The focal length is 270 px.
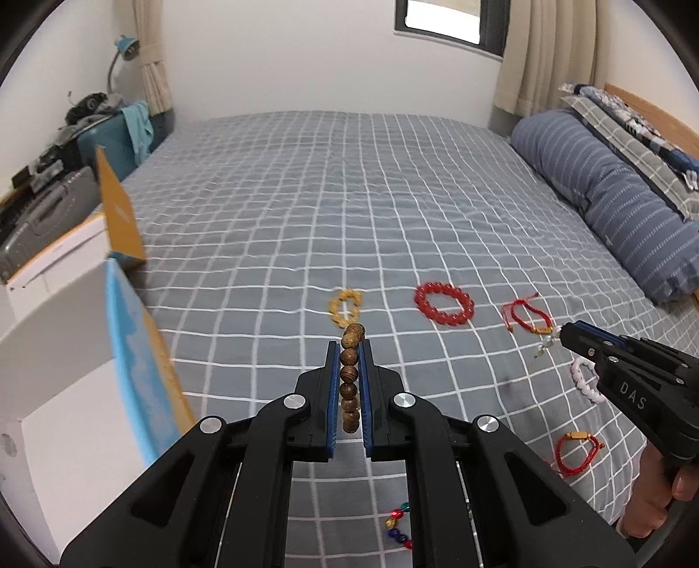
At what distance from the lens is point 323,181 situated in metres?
0.570

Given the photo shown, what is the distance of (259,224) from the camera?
0.434 m

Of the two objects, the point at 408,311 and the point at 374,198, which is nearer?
the point at 408,311

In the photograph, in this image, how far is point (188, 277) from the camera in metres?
0.329

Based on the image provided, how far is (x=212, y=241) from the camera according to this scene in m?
0.397

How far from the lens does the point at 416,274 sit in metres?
0.355

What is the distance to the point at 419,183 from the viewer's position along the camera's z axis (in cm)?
59.0

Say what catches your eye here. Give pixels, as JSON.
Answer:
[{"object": "wooden bracelet", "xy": [350, 375]}]

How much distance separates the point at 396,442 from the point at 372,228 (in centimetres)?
39.8

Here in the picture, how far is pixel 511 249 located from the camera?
16.54 inches

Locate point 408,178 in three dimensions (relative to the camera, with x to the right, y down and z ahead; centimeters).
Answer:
(14.7, -26.4, 60.3)

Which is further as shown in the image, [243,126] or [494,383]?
[243,126]

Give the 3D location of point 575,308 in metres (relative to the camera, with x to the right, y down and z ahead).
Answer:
(0.364, 0.033, 0.314)

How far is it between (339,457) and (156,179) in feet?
2.761

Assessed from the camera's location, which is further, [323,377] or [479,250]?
[479,250]

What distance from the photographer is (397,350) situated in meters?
0.266

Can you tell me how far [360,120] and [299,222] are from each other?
68.8 cm

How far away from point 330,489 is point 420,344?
0.170 metres
